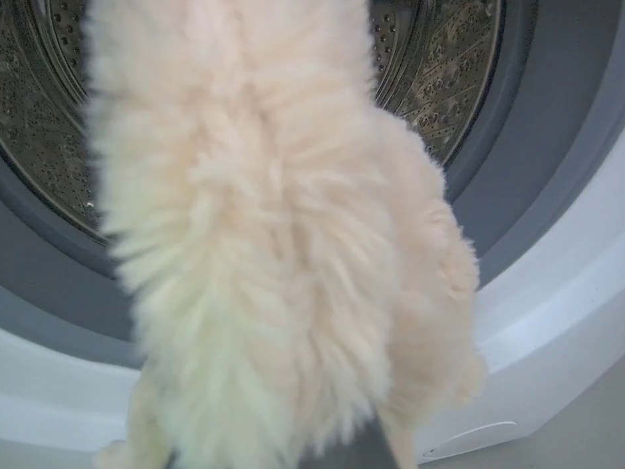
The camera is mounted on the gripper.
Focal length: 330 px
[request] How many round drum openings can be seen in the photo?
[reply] There is one round drum opening.
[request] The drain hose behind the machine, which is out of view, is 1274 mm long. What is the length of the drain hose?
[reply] The drain hose is 1274 mm long.
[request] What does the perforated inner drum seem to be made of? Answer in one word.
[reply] Metal
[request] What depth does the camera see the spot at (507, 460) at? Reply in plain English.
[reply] Estimated at 45.4 cm.
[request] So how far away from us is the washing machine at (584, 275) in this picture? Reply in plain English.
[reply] 22.5 cm, roughly.
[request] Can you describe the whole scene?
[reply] A fluffy, cream-coloured item that looks like a plush toy is held in front of the open drum of a front-loading washing machine. The drum has a shiny, perforated interior, with a grey ring and a white surround around its opening. The fluffy item is close to the camera and hides much of the drum.
